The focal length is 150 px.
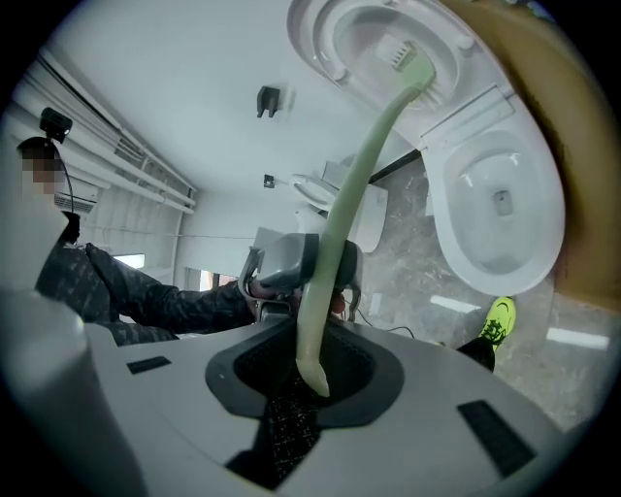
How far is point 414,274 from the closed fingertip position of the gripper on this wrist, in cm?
100.7

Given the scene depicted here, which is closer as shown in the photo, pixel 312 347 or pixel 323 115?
pixel 312 347

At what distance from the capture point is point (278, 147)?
3.724ft

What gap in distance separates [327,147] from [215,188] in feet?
7.652

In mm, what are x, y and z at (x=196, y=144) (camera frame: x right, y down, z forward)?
(-1172, -1083, 1109)

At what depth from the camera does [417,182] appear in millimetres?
886

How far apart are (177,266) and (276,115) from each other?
337.9 centimetres

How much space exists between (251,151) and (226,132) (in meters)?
0.314

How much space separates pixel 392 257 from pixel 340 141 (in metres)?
0.977

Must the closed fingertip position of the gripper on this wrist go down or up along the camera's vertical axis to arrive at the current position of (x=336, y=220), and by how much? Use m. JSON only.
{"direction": "up", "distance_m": 0.072}

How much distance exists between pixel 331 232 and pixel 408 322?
1.050 metres

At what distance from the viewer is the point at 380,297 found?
1076 mm

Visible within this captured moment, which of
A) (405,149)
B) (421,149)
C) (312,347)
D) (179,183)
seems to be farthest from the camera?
(179,183)

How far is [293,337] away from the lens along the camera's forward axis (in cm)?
9.7

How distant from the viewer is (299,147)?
110.2 centimetres

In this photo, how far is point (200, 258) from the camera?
2.628 metres

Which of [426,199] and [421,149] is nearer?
[421,149]

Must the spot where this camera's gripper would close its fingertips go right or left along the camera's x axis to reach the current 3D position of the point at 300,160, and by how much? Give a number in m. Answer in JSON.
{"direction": "left", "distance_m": 0.079}

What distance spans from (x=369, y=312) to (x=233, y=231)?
107.45 inches

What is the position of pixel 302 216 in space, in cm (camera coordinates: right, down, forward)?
(-11.0, -49.7, 230.5)

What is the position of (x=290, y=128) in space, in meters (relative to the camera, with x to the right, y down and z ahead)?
(-0.136, -0.881, 0.902)

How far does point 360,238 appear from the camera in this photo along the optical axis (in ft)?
3.916

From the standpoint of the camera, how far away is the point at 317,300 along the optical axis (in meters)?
0.095

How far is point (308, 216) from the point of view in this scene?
2.288 meters

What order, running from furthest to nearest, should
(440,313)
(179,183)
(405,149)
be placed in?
(179,183) → (405,149) → (440,313)

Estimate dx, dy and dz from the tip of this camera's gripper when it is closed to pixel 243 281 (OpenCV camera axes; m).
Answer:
(-0.080, -0.008, 0.075)

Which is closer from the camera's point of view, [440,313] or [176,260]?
[440,313]
